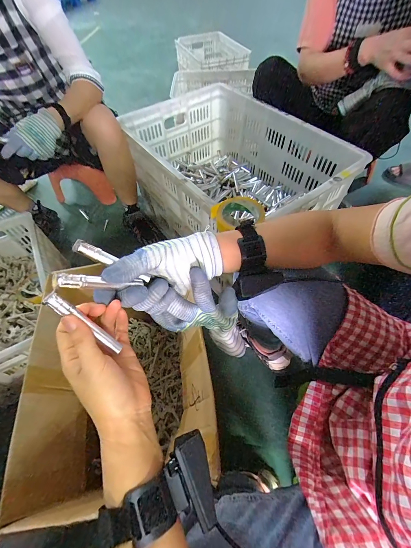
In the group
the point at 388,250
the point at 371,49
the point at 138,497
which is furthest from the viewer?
the point at 371,49

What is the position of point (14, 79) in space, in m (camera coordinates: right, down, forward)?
(-0.536, -0.546, 0.674)

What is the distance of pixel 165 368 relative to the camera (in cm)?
66.2

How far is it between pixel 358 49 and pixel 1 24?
892 mm

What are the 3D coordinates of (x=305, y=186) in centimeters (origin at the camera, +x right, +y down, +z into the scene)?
(35.0, -30.6, 84.3)

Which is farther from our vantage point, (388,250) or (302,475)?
(302,475)

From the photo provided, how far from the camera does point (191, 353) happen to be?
44.8 centimetres

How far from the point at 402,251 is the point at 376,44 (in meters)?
0.646

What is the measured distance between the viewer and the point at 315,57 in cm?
70.9

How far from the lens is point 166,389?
631mm

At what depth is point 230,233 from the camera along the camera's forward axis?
0.336 m

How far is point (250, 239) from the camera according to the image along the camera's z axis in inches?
12.90

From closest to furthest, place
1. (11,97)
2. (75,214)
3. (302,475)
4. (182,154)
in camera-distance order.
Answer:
(302,475), (11,97), (182,154), (75,214)

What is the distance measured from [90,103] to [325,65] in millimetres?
712

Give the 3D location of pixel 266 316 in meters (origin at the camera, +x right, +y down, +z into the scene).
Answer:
(0.108, 0.074, 0.423)

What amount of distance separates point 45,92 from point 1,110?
0.183 meters

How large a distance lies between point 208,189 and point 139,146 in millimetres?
304

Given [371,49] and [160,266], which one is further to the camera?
[371,49]

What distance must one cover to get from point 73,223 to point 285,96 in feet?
3.404

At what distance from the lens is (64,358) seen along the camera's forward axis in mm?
238

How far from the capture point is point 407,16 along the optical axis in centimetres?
67.8

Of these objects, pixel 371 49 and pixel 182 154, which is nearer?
pixel 371 49

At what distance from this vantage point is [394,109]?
0.652m
